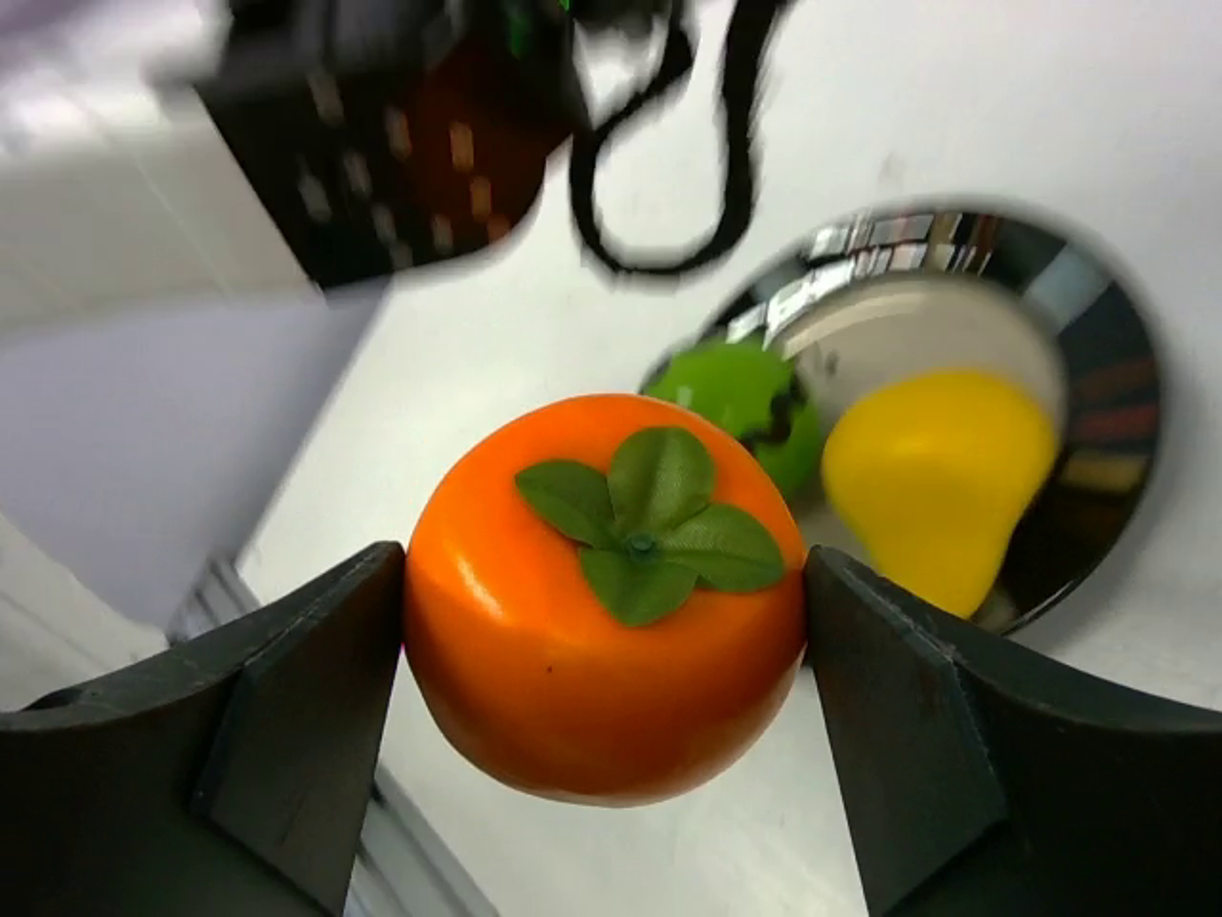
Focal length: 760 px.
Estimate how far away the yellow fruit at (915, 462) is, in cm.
25.8
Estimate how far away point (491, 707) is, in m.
0.118
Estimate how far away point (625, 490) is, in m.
0.129
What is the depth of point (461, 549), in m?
0.126
